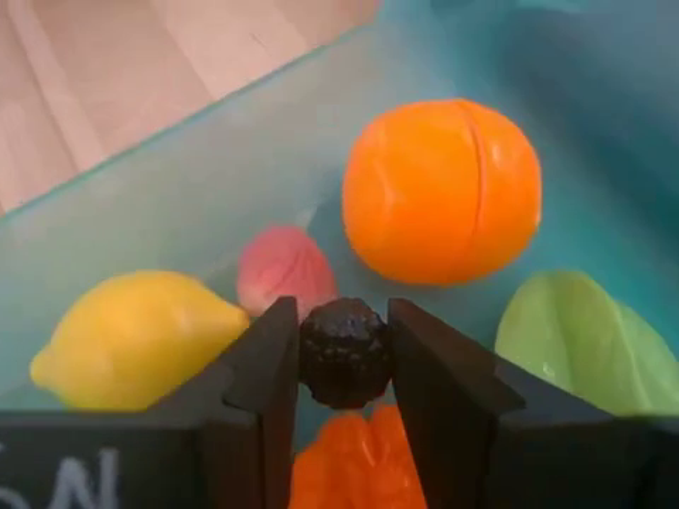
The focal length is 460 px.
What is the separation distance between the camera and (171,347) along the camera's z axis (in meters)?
0.11

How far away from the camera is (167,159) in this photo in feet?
0.57

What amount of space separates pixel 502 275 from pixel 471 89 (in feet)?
0.24

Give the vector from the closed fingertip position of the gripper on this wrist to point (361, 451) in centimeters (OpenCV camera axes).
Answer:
(0.7, 3.8, 2.0)

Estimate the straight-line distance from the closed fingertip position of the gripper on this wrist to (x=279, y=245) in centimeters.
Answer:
3.4

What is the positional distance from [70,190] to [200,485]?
16.8 centimetres

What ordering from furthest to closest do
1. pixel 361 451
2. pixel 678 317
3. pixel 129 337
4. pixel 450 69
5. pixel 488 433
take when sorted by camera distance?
pixel 450 69, pixel 678 317, pixel 361 451, pixel 129 337, pixel 488 433

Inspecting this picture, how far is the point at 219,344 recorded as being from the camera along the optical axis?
0.379 feet

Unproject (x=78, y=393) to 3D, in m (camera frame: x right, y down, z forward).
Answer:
(-0.065, 0.035, 0.108)

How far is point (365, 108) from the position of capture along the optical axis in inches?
7.22

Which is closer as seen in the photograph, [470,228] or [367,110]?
[470,228]

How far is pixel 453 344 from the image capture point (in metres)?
0.08

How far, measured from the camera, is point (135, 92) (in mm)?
184

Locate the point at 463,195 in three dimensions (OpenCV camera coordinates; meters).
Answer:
(0.031, -0.015, 0.119)

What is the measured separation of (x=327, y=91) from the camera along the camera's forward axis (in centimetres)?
18.6

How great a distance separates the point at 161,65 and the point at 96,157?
0.164ft

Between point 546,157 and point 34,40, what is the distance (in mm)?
222

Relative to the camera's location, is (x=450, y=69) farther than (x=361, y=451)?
Yes

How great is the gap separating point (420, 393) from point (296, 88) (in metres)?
0.14

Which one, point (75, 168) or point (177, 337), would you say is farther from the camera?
point (75, 168)

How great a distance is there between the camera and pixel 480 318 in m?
0.15

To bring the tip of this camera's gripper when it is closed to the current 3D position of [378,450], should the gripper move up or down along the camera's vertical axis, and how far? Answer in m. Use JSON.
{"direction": "down", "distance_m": 0.038}

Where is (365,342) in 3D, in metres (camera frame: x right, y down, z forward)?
(0.005, 0.018, 0.096)

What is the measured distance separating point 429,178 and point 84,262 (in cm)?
12.4

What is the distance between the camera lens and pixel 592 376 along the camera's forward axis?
113 mm

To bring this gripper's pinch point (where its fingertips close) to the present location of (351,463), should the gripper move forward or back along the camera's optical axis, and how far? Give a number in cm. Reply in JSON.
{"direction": "forward", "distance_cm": 1.8}

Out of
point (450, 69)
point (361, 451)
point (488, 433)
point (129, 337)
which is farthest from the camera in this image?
point (450, 69)
